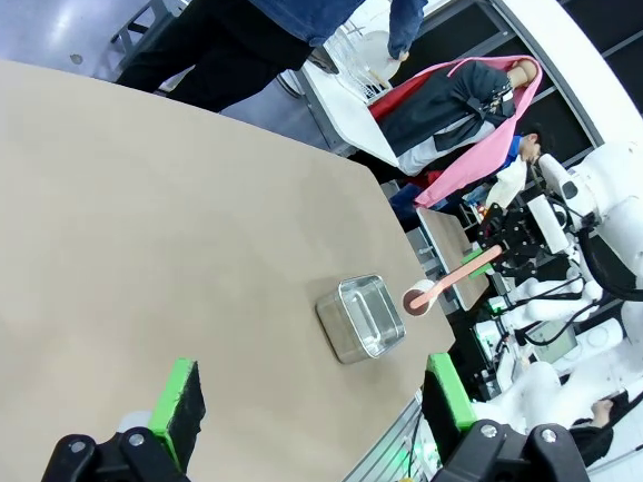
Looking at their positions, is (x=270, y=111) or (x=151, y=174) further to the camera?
(x=270, y=111)

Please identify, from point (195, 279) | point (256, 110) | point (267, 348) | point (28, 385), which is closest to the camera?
point (28, 385)

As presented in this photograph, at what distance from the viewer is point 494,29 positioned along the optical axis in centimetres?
446.3

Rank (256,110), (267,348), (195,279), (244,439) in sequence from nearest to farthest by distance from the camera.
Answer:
(244,439) < (195,279) < (267,348) < (256,110)

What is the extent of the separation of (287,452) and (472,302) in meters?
1.89

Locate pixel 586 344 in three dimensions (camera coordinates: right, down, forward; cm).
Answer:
(257.8, 97.3, 323.4)

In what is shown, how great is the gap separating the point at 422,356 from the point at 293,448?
0.51 metres

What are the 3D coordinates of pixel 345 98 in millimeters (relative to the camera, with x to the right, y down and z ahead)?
(98, -570, 1551)

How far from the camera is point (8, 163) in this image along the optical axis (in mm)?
299

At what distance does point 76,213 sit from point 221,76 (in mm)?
776

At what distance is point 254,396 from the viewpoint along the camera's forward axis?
423 millimetres

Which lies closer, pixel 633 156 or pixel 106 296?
pixel 106 296

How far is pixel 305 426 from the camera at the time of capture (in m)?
0.46

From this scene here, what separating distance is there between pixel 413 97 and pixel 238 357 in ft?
6.02

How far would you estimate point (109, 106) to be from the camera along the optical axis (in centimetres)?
45.2

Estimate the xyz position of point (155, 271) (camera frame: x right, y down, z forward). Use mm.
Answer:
(-175, 31, 400)

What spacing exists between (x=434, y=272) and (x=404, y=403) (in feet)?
4.63

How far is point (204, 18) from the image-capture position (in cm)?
92.0

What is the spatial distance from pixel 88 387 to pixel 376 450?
0.71 metres

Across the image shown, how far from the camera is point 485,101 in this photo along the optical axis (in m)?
1.81

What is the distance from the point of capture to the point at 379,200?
1.16 metres

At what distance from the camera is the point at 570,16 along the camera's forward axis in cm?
360.3

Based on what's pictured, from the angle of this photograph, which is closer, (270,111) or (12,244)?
(12,244)
